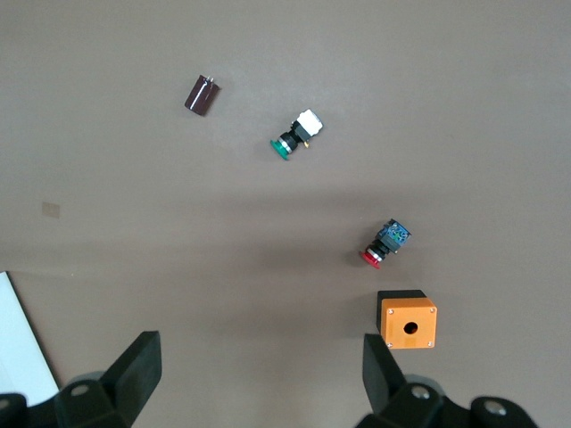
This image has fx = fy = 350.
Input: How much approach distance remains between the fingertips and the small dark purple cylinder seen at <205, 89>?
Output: 36.3 cm
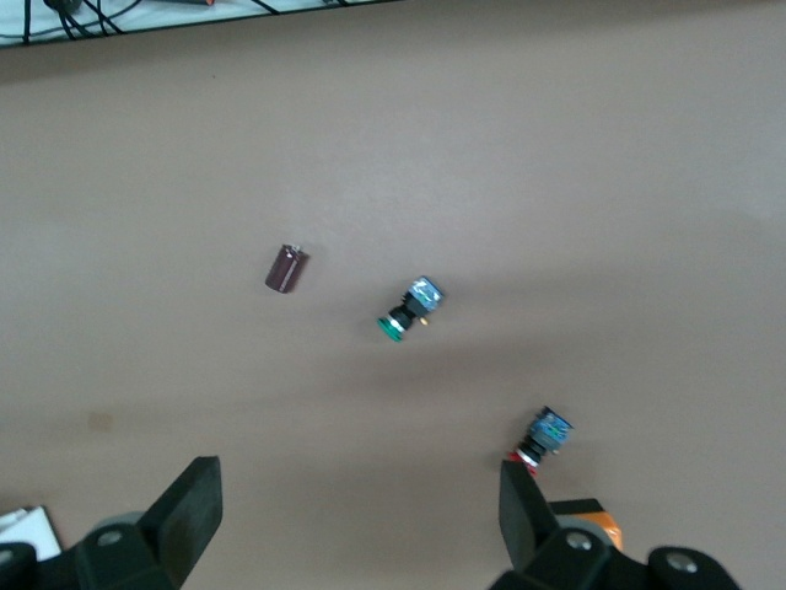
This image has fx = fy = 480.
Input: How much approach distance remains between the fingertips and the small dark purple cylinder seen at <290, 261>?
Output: 39.1 cm
